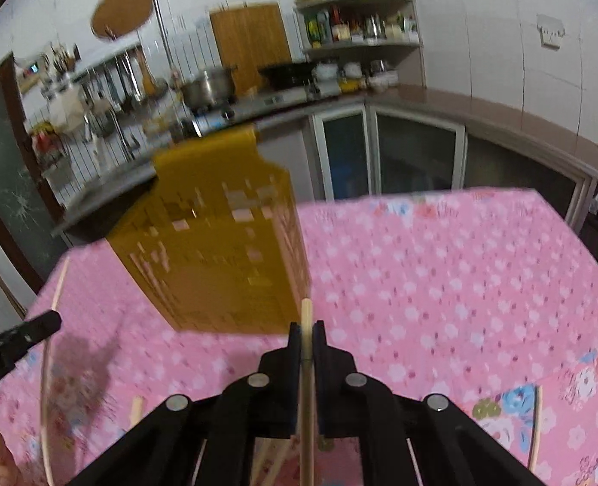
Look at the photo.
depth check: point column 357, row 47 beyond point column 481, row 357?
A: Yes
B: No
A
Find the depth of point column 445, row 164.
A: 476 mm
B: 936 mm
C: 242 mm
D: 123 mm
B
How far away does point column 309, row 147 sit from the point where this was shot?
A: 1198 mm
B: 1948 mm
A
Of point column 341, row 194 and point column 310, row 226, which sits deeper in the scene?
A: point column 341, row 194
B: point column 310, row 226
A
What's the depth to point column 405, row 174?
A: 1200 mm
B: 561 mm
A
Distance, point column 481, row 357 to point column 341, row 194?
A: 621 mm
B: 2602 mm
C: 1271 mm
C
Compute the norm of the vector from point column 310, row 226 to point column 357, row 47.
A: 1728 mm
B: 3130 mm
A
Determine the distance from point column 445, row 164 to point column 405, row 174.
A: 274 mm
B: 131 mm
A
